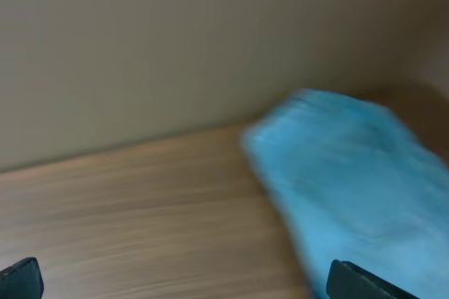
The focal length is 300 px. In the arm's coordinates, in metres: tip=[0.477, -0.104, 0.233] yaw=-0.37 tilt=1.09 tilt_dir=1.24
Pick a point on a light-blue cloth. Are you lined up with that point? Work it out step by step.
Light-blue cloth: at (360, 194)
Where the gripper would land if lowered straight down: below the image
Gap right in the image ≈ 0.184 m
Gap up in the image ≈ 0.157 m
Image right, in the arm's axes = (cos(yaw), sin(yaw)) = (cos(-0.37), sin(-0.37)) = (0.932, -0.362)
Image up, in the arm's axes = (-sin(yaw), cos(yaw)) = (0.362, 0.932)
Move = gap right × image right + gap up × image up = 0.184 × (0.932, -0.362) + 0.157 × (0.362, 0.932) = (0.228, 0.080) m
New position = tip + move = (0.477, -0.104) + (0.228, 0.080) = (0.705, -0.024) m
Length of the move = √(0.228² + 0.080²) = 0.242 m
Lined up (within 0.02 m)? 0.242 ≥ 0.02, so no
